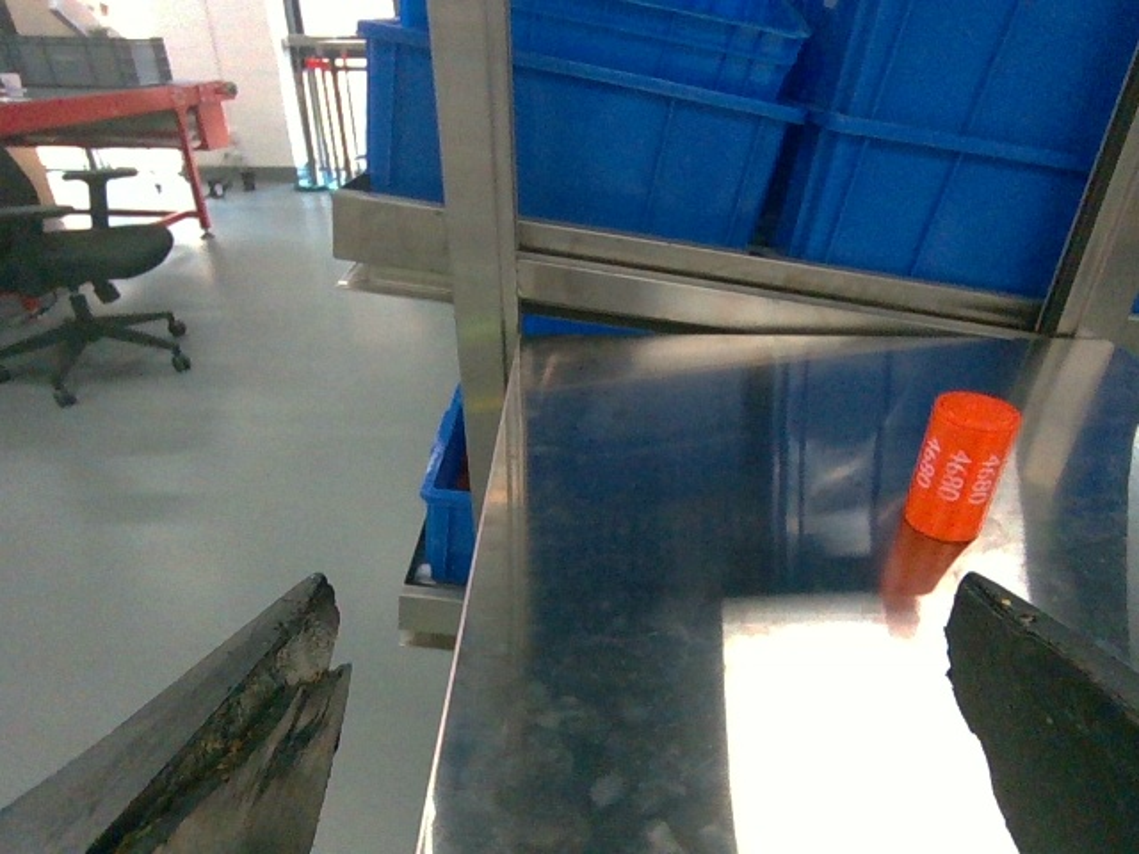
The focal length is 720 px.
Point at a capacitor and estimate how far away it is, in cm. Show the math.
Location: (961, 467)
Opposite edges: (934, 540), (983, 393)
Span in the image = sqrt((983 - 934)**2 + (540 - 393)**2) = 155 px
Actual span ~ 9.6 cm
Distance = focal length * actual span / span in the image = 720 * 9.6 / 155 = 44.6 cm
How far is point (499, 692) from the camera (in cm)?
34.5
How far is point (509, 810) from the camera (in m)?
0.293
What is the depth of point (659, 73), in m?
0.758
